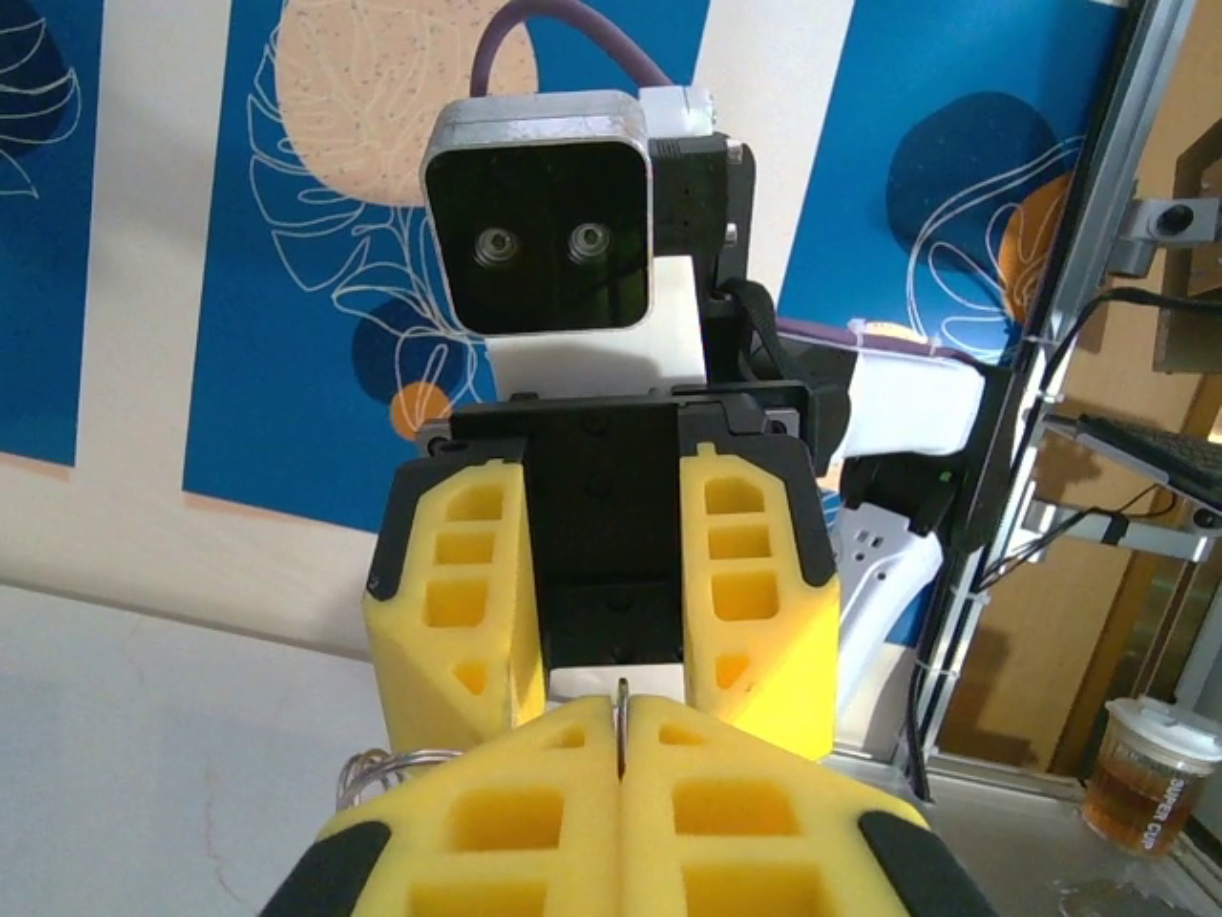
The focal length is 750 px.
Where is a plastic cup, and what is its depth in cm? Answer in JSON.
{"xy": [1159, 753], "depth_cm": 69.0}
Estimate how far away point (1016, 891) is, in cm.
62.8
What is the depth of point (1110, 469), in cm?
90.9
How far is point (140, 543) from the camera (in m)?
0.771
